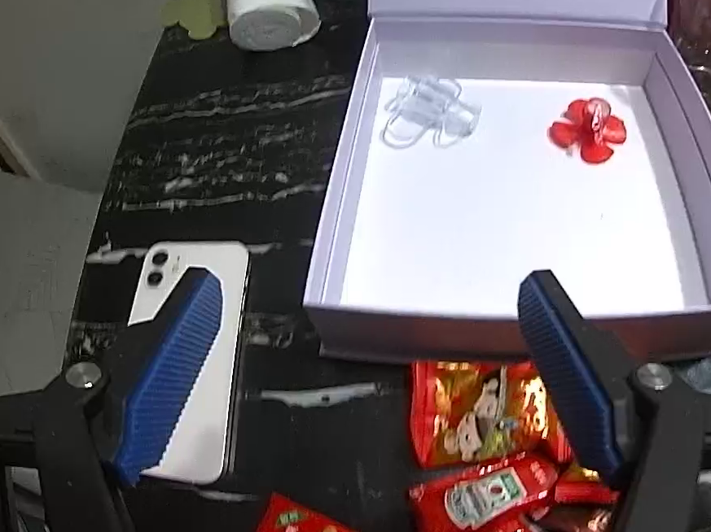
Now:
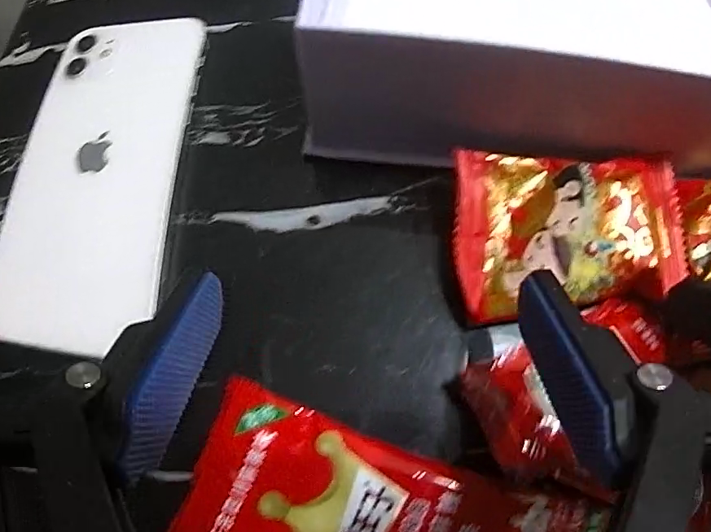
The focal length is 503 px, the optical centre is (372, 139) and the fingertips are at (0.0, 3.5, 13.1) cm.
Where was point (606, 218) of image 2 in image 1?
[512, 405]
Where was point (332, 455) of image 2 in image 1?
out of view
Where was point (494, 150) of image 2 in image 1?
[444, 359]
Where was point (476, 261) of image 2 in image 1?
[426, 430]
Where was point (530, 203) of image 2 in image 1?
[464, 393]
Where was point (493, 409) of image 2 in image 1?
[427, 520]
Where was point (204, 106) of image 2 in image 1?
[250, 314]
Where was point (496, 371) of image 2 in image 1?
[432, 496]
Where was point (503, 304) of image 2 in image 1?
[442, 457]
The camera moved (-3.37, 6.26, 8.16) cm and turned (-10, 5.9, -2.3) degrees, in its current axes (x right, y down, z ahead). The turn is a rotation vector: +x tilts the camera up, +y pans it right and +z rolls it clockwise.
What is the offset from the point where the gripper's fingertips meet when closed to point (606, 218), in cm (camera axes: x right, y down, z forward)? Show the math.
Same point in image 1: (512, 405)
Lens distortion: noticeable, but triangulation still works here
Without the rotation = (512, 405) rotated by (10, -5.9, 2.3) degrees = (442, 301)
Parallax in x = 442 - 606 = -164 px
Pixels from centre = 442 - 372 = 70 px
Depth = (focal length · move right - pixels from centre · move ahead) / parallax = (503 · (-3.37) - 70 · 8.16) / (-164) = (-1695.11 - 571.2) / (-164) = -2266.31 / (-164) = 13.8 cm
Right of the camera ≈ 7.0 cm
Down from the camera ≈ 2.4 cm
Offset = (right, down, depth) - fingertips = (7.0, 2.4, 13.8) - (0.0, 3.5, 13.1) = (7.0, -1.1, 0.7) cm
Between the fingers? no
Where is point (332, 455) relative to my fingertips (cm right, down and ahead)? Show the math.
Same point in image 1: out of view, so can't triangulate
Depth ≈ 11.5 cm
Right of the camera ≈ -1.1 cm
Down from the camera ≈ 8.5 cm
Offset = (right, down, depth) - fingertips = (-1.1, 8.5, 11.5) - (0.0, 3.5, 13.1) = (-1.1, 5.0, -1.6) cm
Between the fingers? no
